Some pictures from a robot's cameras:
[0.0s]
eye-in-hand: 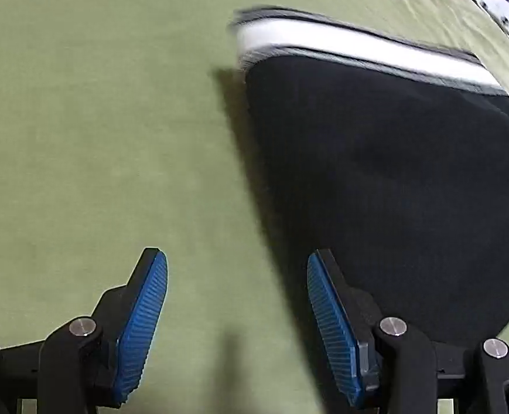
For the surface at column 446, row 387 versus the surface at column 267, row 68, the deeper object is the surface at column 267, row 68.
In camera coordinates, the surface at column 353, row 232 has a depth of 201mm.
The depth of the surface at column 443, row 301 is 196mm.
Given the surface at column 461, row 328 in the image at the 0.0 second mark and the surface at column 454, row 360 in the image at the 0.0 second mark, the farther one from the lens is the surface at column 461, row 328 in the image at the 0.0 second mark.
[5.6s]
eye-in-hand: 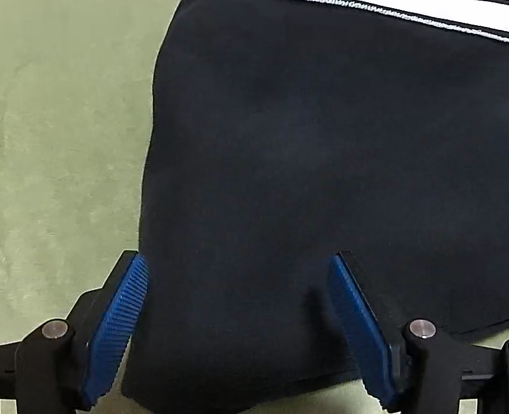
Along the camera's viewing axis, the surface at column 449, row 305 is 155mm out.
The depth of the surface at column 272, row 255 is 152mm.
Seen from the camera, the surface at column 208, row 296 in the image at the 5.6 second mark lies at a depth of 139mm.
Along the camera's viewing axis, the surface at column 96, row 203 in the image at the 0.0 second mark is 201mm out.
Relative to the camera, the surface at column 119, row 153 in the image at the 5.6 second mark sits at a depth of 215mm.
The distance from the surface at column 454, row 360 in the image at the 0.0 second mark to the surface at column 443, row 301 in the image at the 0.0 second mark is 141mm.
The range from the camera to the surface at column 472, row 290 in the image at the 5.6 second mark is 157mm.
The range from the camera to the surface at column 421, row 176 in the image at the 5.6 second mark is 179mm.
